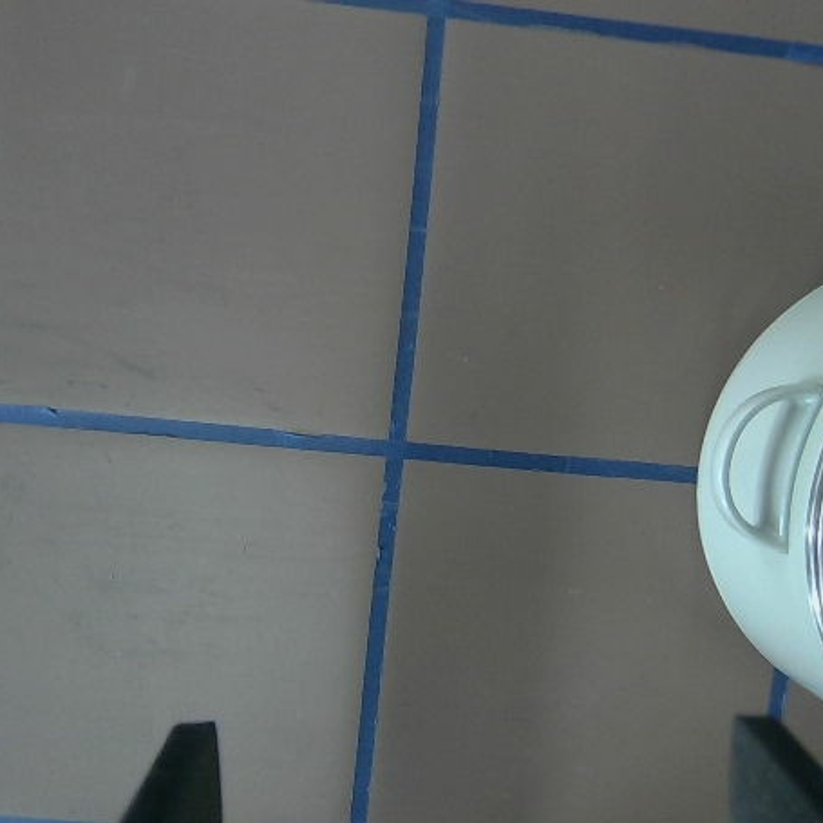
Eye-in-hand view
Question: What's the spacing between the jaw tips and the pot at pixel column 749, row 545?
Answer: 26.7 centimeters

